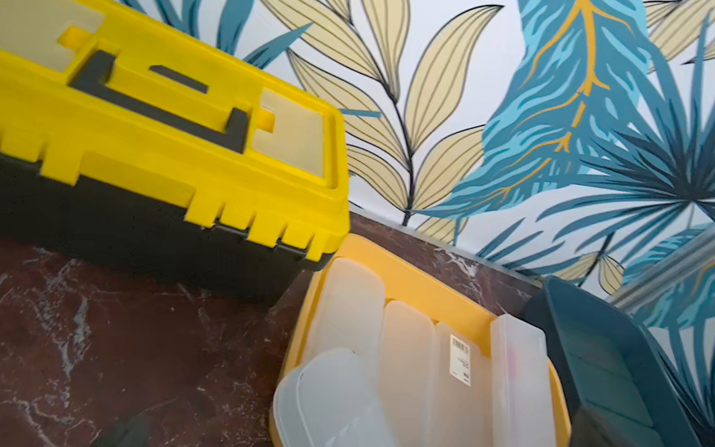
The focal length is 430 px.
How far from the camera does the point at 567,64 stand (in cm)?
57.1

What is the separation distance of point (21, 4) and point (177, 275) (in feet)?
0.820

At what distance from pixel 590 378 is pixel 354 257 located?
1.435ft

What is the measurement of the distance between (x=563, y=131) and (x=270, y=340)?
0.512 meters

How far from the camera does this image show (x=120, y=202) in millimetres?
333

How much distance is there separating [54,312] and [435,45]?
493mm

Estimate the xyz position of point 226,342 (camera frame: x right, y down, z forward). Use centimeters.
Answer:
(-13.3, 11.1, 44.3)

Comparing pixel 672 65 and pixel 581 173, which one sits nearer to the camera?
pixel 672 65

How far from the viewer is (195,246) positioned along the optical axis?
1.290ft

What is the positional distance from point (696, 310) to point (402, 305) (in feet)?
2.080

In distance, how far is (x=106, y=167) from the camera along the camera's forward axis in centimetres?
31.1

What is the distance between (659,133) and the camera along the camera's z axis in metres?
0.658

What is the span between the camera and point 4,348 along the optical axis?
345 mm

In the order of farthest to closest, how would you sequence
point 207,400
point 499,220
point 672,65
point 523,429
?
point 499,220 > point 672,65 > point 523,429 > point 207,400

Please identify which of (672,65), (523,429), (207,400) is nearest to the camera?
(207,400)

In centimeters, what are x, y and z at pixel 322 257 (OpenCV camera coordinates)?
(-3.2, 2.8, 40.3)

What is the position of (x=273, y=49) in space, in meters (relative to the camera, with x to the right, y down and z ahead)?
(-0.107, -0.209, 0.528)

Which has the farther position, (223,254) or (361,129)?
(361,129)

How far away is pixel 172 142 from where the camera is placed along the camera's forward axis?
31.7 cm

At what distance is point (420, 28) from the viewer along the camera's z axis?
0.524m

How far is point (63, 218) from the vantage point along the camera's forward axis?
1.176ft

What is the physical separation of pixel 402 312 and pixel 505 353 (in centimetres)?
13.0

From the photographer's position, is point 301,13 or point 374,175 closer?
point 301,13
